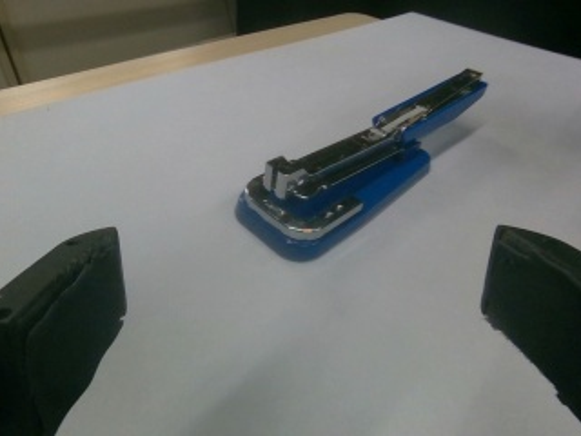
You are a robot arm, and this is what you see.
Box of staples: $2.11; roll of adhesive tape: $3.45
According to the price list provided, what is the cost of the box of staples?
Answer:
The box of staples costs $2.11.
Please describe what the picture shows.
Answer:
The picture shows an opened blue and silver stapler resting on a white surface, with two dark gripper fingers at the left and right edges.
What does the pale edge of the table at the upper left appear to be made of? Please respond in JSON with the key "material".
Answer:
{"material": "wood"}
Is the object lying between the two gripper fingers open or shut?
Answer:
The object is open.
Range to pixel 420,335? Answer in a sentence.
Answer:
The depth is 175mm.
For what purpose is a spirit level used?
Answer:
A spirit level is used to check whether a surface is horizontal or vertical.
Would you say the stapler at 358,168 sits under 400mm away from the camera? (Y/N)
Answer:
Y
